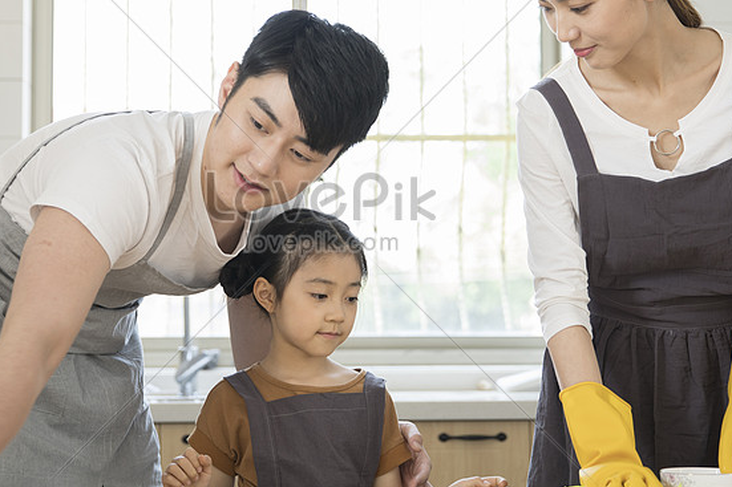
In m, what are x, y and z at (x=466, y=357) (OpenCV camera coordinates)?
(0.26, 0.29, 2.49)

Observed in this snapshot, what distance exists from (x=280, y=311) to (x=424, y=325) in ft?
4.11

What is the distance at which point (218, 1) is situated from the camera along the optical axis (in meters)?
2.52

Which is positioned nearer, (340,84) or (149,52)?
(340,84)

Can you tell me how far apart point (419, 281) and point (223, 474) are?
1.32 metres

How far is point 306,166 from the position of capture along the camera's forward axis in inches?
39.5

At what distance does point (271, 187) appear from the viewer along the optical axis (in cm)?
100

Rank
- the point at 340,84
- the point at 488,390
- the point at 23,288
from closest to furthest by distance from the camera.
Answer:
the point at 23,288
the point at 340,84
the point at 488,390

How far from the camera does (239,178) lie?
1.00 meters

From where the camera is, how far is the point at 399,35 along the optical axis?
8.37 ft

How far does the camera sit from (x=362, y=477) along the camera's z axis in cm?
129

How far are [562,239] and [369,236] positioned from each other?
36 centimetres

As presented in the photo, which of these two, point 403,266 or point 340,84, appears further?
point 403,266

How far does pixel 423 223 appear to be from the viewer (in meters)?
2.06

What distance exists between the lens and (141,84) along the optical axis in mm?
2498

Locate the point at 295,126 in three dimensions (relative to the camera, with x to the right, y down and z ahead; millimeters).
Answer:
(-71, -117, 964)

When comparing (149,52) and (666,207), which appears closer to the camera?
(666,207)

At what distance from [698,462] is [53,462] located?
2.46ft

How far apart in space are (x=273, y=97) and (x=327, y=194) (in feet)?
1.64

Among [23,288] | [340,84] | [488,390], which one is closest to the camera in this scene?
[23,288]

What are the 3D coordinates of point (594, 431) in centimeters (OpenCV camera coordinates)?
(23, 19, 98)

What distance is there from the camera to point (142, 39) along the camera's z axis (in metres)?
2.49

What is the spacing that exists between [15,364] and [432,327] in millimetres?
1906
